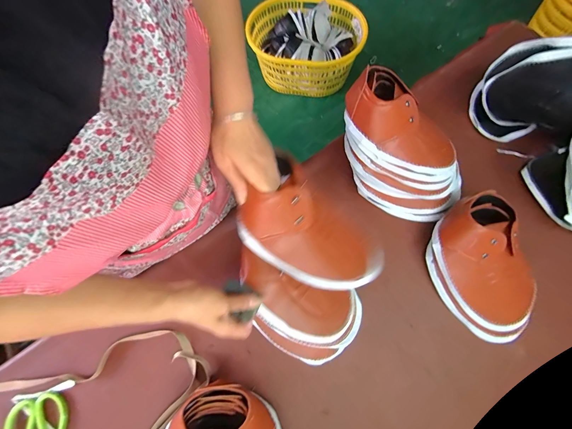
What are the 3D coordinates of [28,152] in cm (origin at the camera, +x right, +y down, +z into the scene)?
(-14.4, -3.5, 14.7)

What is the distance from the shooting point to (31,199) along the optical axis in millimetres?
142

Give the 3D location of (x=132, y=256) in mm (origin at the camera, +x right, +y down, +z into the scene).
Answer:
(-220, 61, 376)

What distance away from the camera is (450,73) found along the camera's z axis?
25.91 inches

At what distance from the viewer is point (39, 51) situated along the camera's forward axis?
0.138m

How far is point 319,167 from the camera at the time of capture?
0.601 m

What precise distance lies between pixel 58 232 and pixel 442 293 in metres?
0.603

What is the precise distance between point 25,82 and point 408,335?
616mm

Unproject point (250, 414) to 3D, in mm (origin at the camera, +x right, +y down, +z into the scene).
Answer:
(-56, 310, 407)

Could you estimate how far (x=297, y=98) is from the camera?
1572 mm

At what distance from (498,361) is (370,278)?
13.82 inches

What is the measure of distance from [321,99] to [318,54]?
0.236 meters

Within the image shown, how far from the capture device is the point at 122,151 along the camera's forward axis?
0.176 metres

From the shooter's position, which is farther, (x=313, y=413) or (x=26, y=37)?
(x=313, y=413)

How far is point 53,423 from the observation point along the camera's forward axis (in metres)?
0.477

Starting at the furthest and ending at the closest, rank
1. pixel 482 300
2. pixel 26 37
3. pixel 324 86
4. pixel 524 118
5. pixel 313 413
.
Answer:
pixel 324 86, pixel 524 118, pixel 482 300, pixel 313 413, pixel 26 37

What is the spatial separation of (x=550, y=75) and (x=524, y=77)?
39 millimetres

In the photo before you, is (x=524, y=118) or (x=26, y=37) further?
(x=524, y=118)

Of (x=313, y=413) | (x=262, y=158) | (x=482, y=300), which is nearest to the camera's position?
(x=262, y=158)

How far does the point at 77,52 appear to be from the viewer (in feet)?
0.486

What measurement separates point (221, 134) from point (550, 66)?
0.627 metres

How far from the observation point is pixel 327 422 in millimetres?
466

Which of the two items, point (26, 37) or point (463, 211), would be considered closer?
point (26, 37)
